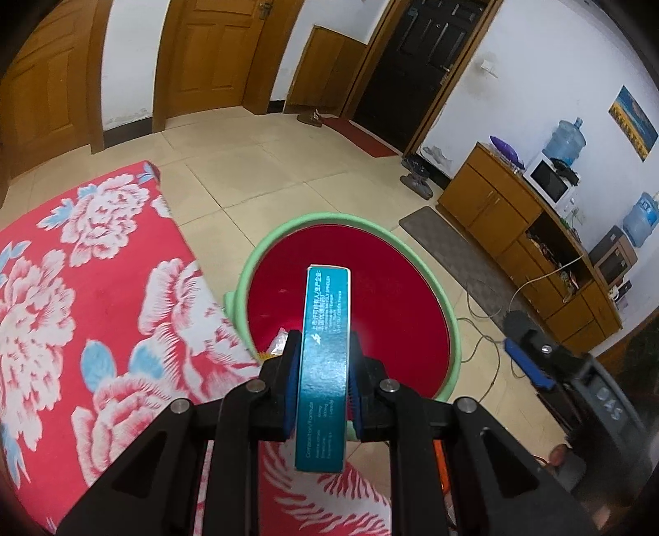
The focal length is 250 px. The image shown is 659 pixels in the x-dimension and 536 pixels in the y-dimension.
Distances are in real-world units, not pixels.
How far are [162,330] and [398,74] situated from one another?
8.881 feet

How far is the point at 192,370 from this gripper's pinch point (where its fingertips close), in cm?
9.4

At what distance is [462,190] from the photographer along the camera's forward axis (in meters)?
1.42

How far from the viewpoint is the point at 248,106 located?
175.7 centimetres

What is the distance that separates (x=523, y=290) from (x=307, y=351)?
1.81 meters

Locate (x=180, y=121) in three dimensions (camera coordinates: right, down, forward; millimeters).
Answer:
(-1061, -1095, 1368)

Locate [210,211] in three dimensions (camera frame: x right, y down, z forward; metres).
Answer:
(-0.492, -0.261, 0.974)

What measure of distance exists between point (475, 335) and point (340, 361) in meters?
1.21

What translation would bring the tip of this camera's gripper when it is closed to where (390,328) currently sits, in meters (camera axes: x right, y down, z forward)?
(0.097, 0.049, 0.238)

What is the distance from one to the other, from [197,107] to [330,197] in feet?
4.54

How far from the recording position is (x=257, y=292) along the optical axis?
0.834ft

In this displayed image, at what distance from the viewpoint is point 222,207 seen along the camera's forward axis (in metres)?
1.01

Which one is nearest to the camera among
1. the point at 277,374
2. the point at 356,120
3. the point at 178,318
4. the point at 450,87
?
the point at 277,374

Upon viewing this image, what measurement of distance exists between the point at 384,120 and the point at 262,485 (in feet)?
8.93

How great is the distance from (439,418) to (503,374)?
1.31 metres

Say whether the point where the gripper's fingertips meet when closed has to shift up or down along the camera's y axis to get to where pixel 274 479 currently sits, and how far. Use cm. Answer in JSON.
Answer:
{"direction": "down", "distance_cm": 9.4}

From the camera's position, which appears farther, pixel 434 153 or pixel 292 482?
pixel 434 153

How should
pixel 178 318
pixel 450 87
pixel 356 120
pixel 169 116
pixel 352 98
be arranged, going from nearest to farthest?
1. pixel 178 318
2. pixel 169 116
3. pixel 450 87
4. pixel 352 98
5. pixel 356 120

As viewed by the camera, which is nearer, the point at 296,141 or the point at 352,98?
the point at 296,141

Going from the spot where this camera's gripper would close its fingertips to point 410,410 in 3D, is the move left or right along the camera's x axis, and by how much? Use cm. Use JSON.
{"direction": "right", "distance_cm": 2.5}

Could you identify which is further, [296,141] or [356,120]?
[356,120]

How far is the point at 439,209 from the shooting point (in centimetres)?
165.6

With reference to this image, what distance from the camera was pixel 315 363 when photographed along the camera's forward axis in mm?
95

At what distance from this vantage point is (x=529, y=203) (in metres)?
1.11

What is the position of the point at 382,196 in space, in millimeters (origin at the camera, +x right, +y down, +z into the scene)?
(344, -477, 1497)

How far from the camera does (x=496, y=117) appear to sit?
1.38 meters

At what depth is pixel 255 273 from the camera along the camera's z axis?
0.767 ft
